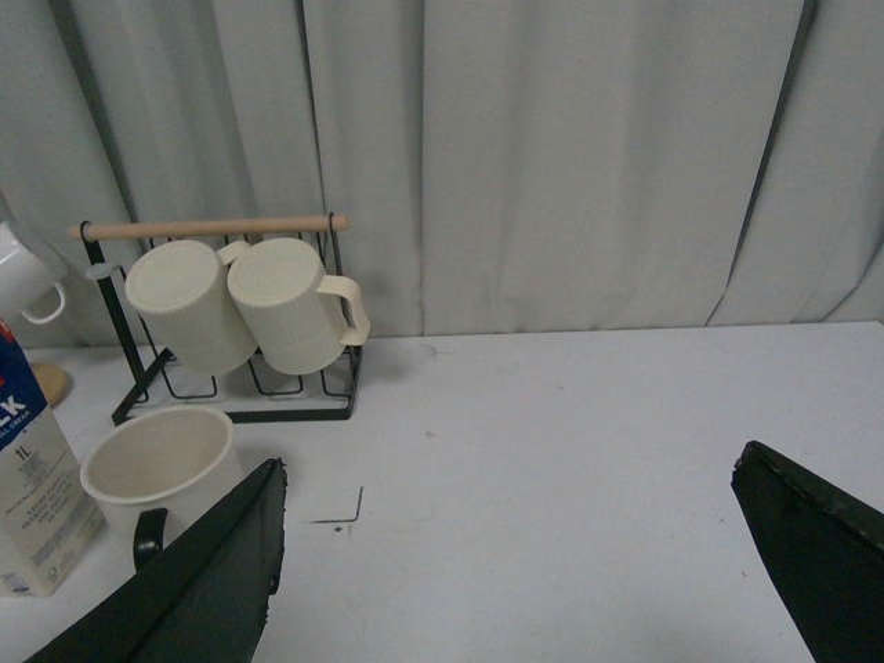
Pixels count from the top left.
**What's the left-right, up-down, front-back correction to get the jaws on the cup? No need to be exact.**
left: 22 cm; down: 22 cm; forward: 23 cm

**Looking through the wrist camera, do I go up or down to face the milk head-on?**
down

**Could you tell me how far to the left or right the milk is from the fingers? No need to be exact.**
left: 27 cm

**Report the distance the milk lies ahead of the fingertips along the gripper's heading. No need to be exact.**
18 cm

